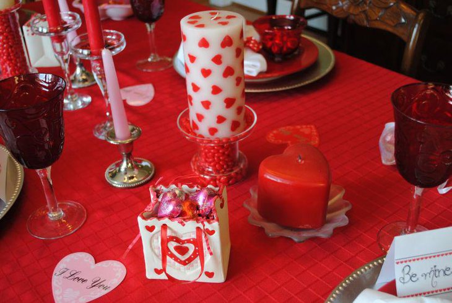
* **Euclidean the white folded napkin seen at <249, 56>–the white pillar candle with red hearts seen at <214, 72> (meters):** 0.323
* **estimated 3D distance, the gold charger plate seen at <288, 79> to the pink taper candle seen at <115, 97> (meters):** 0.408
* **depth margin the white folded napkin seen at <249, 56> over the white pillar candle with red hearts seen at <214, 72> (meters):** 0.311
* **estimated depth of point <362, 141> (meters):** 1.182
* **line length point <224, 46> to point <364, 208> (meters):** 0.302
